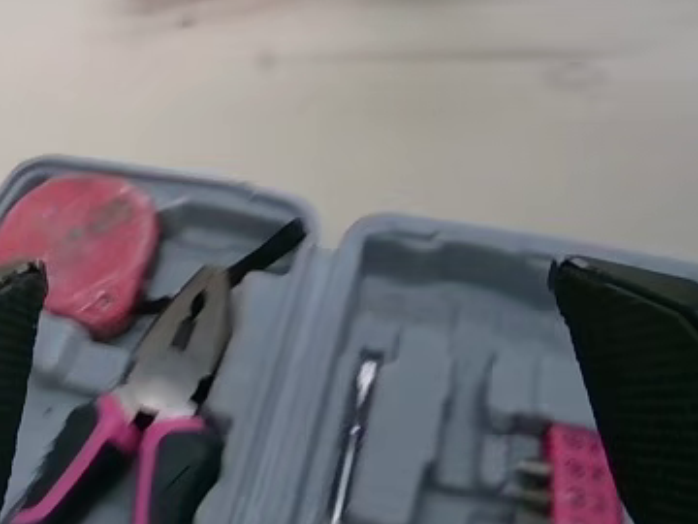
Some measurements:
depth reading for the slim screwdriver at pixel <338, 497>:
0.209m.
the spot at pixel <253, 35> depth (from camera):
0.381m.
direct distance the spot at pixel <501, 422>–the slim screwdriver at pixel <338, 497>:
0.052m.
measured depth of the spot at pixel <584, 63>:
0.366m.
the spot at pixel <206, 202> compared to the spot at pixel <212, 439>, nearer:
The spot at pixel <212, 439>.
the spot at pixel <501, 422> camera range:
0.225m.
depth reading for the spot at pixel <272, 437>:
0.216m.
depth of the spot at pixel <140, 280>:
0.251m.
